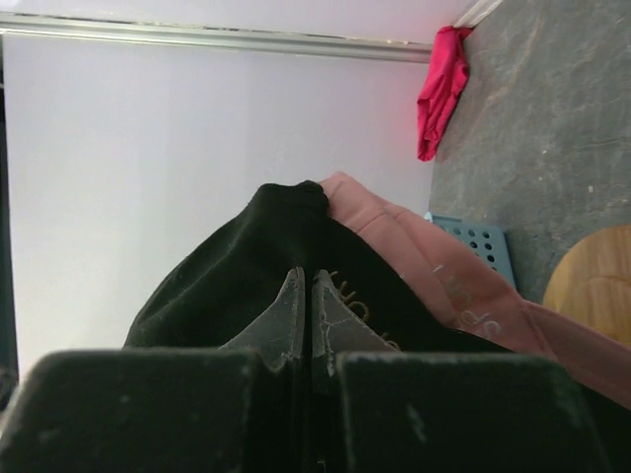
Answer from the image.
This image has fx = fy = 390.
Looking at this photo, what's the depth of the spot at pixel (329, 28)?
approximately 71.6 cm
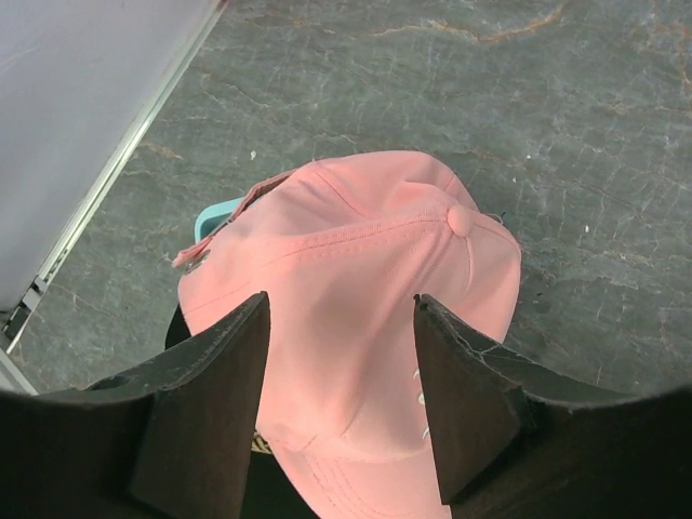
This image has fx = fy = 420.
Looking at this photo, what's the depth of the spot at pixel (210, 167)?
approximately 47.1 cm
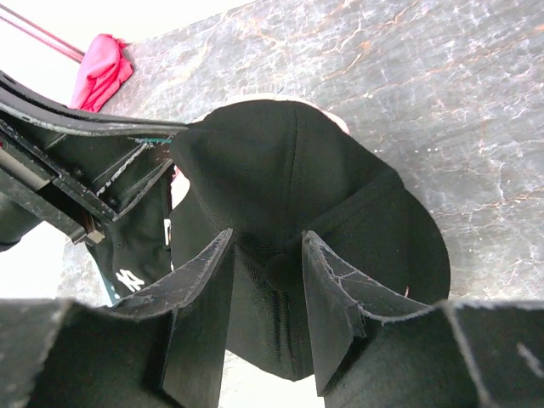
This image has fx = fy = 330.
Looking at this photo, what's the depth of the spot at pixel (127, 195)?
approximately 22.9 cm
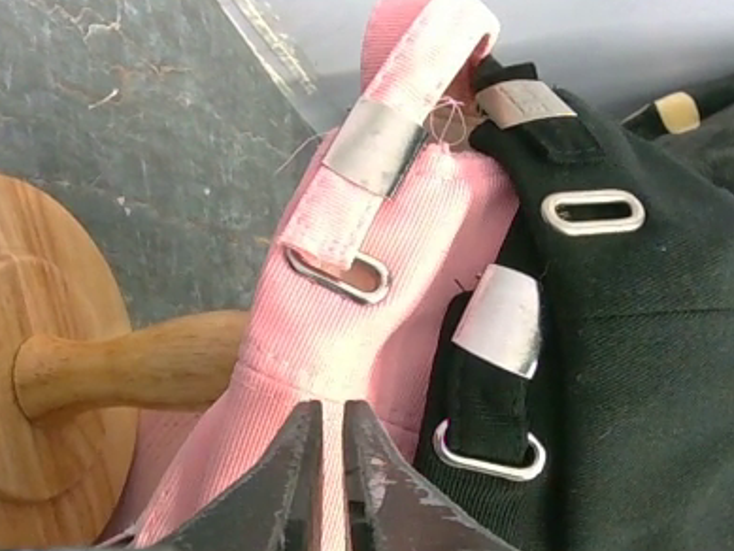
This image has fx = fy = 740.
Looking at this photo, what's the depth of the spot at pixel (644, 174)?
approximately 18.5 cm
